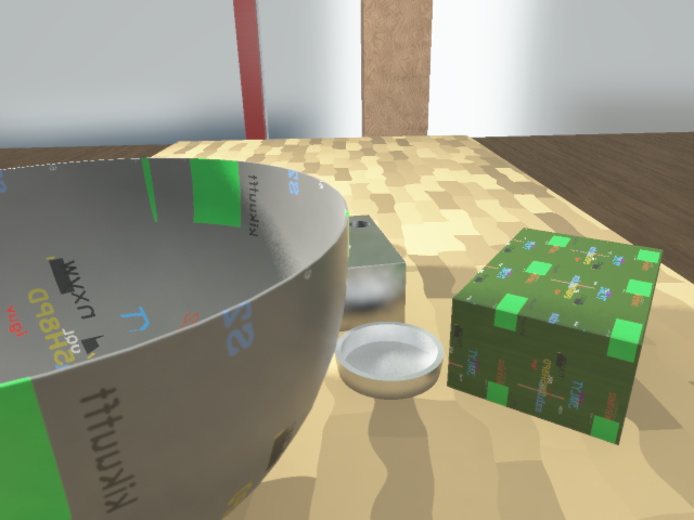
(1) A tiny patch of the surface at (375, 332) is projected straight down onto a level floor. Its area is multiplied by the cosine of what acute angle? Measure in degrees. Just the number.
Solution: 84
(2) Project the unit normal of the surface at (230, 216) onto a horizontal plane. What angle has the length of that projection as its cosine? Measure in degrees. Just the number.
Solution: 8
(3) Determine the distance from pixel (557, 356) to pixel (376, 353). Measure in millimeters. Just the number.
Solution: 118
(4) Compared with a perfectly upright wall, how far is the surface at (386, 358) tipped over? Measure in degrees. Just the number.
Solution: 90
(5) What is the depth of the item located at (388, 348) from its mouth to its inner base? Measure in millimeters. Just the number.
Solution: 12
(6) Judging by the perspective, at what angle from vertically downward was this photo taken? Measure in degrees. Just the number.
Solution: 68
